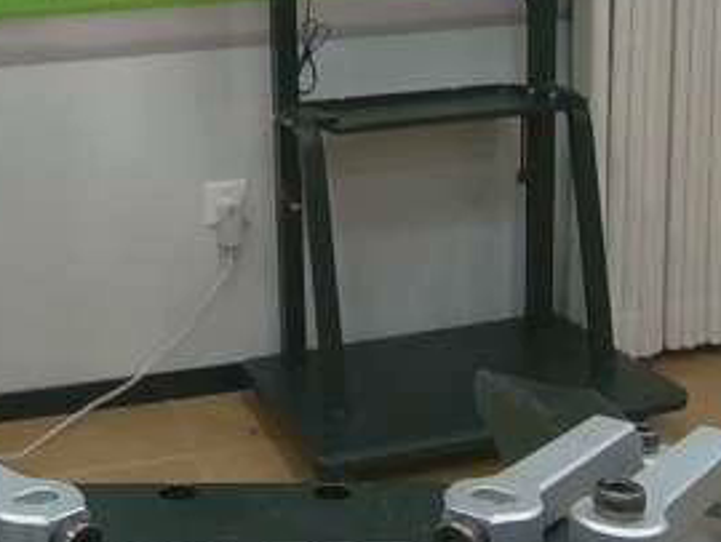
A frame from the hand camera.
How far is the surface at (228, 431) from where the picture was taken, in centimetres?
Close to 199.2 centimetres.
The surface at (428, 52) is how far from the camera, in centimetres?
Approximately 208.7 centimetres.
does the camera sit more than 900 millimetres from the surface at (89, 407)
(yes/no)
Yes
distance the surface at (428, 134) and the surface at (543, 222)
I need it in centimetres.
roughly 27.9 centimetres
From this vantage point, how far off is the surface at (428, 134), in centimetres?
Close to 213.4 centimetres.
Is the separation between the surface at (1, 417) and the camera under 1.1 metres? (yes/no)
No
